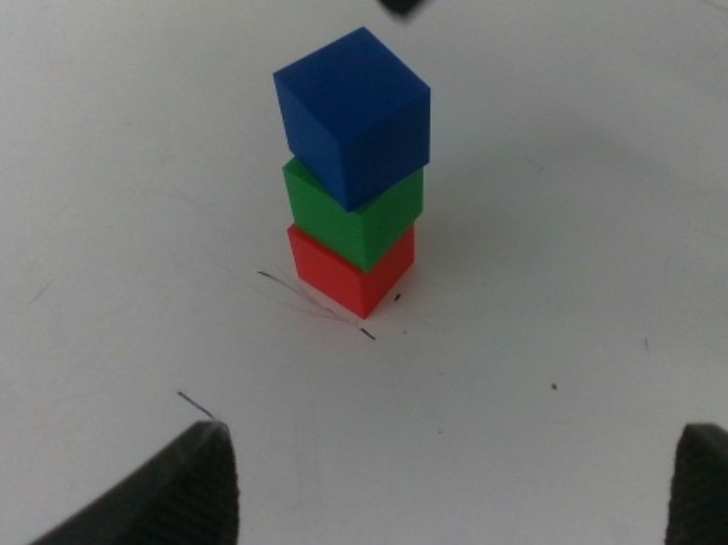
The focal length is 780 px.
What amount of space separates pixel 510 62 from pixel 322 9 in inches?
6.08

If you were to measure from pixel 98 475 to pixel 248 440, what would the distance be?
3.01 inches

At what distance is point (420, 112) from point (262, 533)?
8.51 inches

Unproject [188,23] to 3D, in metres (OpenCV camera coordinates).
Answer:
(-0.134, -0.191, 0.605)

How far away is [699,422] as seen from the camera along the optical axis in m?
0.399

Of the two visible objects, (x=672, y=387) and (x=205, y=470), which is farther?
(x=672, y=387)

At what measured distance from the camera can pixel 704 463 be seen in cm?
10.2

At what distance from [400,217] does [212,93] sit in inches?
9.02

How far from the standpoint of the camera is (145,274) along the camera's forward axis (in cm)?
47.4

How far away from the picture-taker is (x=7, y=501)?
40.3cm

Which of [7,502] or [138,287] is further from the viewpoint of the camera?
[138,287]

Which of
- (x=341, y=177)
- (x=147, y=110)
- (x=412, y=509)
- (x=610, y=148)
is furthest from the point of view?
(x=147, y=110)

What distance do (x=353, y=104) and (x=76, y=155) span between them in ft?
0.905

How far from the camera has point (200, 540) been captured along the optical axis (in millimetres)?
103

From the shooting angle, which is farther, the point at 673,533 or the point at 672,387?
the point at 672,387

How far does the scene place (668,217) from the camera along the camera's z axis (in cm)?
47.3

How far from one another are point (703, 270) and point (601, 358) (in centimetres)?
8.8

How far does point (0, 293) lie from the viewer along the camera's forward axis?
474 mm

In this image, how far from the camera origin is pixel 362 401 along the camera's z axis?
1.376 feet

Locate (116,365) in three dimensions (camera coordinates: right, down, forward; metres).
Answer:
(-0.137, 0.052, 0.441)

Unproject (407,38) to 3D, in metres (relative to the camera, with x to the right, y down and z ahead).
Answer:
(0.032, -0.175, 0.581)

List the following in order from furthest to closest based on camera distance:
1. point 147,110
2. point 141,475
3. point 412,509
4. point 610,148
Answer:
point 147,110 → point 610,148 → point 412,509 → point 141,475

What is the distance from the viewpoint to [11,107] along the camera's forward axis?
562mm
